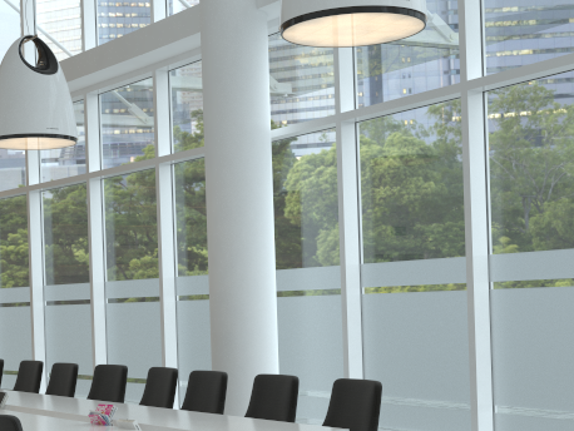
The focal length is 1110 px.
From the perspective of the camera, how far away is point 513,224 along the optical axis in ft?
29.5

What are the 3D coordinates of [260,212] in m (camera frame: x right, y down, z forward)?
(-0.26, -0.03, 10.72)

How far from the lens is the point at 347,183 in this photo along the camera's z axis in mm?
10465

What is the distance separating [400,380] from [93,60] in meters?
5.79

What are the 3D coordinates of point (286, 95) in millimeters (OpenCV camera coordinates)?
(-17, -1199, 11406)

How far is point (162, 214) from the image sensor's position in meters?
12.9

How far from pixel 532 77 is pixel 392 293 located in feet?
7.77

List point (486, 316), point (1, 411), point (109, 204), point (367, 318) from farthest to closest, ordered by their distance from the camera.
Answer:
point (109, 204) > point (367, 318) > point (486, 316) > point (1, 411)

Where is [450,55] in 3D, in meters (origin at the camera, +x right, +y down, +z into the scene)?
(1.35, -1.32, 9.61)

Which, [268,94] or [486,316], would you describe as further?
[268,94]

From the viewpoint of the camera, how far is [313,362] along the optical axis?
11.0 m

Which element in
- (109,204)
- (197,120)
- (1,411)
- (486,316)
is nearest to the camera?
(1,411)

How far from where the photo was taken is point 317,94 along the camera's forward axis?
11013mm

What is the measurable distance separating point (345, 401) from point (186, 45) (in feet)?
20.2

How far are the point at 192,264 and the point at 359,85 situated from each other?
326cm

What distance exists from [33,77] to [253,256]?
2.68 metres

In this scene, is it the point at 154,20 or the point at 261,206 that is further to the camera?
the point at 154,20

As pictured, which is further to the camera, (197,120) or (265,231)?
(197,120)

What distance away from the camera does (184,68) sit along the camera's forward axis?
1285 cm

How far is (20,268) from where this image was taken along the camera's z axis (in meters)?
15.8

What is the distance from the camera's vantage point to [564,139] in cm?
862

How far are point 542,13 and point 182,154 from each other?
4929mm

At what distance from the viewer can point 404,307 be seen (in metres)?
9.97
